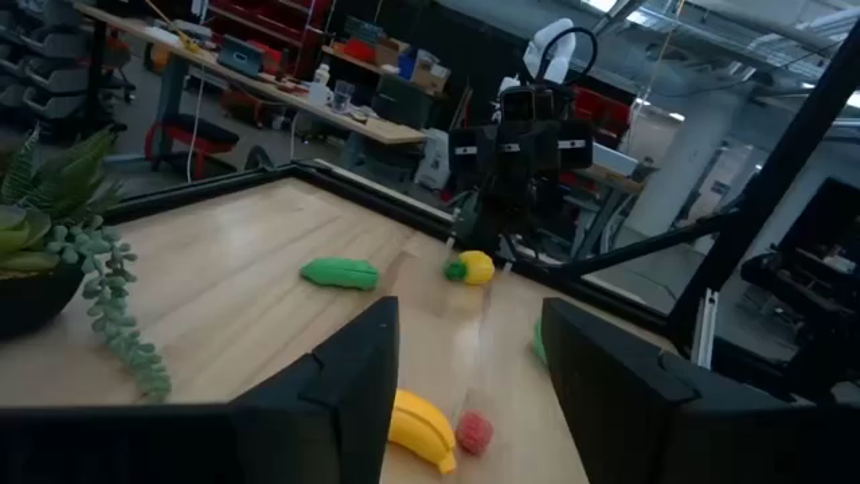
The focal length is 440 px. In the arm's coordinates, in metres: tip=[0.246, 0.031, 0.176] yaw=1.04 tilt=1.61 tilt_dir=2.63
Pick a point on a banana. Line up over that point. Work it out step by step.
Banana: at (419, 428)
Where the gripper would land: below the picture
Gap right in the picture: about 0.044 m
Gap up in the picture: about 0.154 m
Picture right, in the arm's axes = (cos(yaw), sin(yaw)) = (cos(1.04), sin(1.04)) = (0.506, 0.862)
Picture up, in the arm's axes = (-sin(yaw), cos(yaw)) = (-0.862, 0.506)
Move = gap right * picture right + gap up * picture up = 0.044 * (0.506, 0.862) + 0.154 * (-0.862, 0.506) = (-0.110, 0.116) m
Target = tip + move = (0.246, 0.031) + (-0.110, 0.116) = (0.136, 0.147) m
Length of the move = sqrt((-0.110)^2 + 0.116^2) = 0.160 m
Lined up to begin with (within 0.02 m)? 0.160 >= 0.02, so no
